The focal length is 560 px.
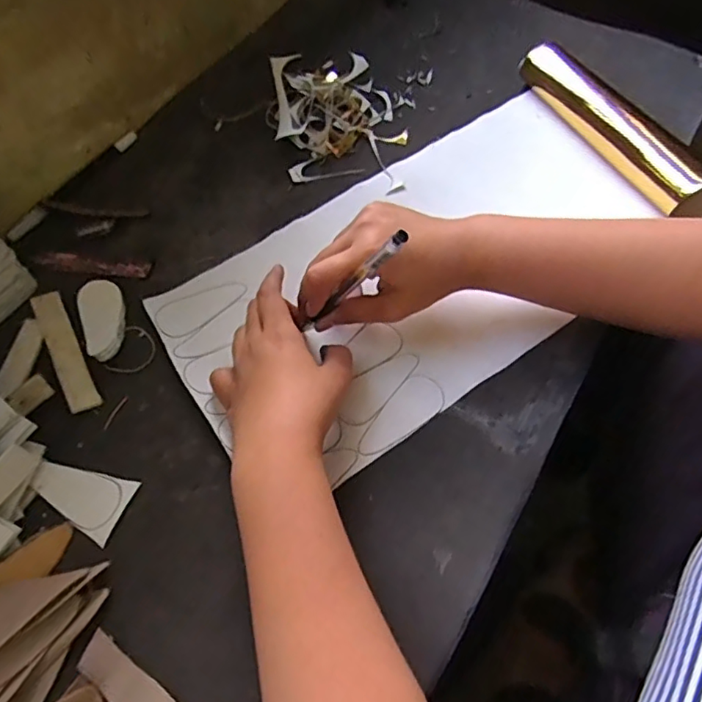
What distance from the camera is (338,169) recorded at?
0.506m

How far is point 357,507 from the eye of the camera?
365 mm

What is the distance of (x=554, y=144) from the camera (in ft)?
1.725

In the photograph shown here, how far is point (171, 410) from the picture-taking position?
15.68 inches

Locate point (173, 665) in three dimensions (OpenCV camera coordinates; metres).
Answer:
(-0.101, 0.179, 0.320)

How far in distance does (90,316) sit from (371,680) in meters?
0.312

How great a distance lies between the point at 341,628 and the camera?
0.273 meters

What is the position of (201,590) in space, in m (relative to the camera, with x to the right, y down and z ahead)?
(-0.092, 0.147, 0.346)

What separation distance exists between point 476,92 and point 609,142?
0.467 ft

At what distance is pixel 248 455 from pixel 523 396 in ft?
0.651

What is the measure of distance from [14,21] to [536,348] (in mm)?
441

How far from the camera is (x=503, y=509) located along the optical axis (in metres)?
0.359

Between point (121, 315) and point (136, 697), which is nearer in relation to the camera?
point (136, 697)

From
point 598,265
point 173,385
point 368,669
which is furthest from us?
point 173,385

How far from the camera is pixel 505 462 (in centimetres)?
37.2

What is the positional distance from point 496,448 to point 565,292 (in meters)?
0.115

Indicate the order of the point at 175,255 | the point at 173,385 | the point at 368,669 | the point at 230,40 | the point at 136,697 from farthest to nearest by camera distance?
the point at 230,40 → the point at 175,255 → the point at 173,385 → the point at 136,697 → the point at 368,669

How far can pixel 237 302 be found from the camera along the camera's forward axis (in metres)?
0.436

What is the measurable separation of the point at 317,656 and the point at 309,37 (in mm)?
556

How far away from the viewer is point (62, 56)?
44.2 cm

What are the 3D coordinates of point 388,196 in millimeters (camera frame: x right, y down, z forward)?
(33, -134, 487)

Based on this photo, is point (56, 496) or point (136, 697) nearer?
point (136, 697)

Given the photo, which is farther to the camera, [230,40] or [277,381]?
[230,40]
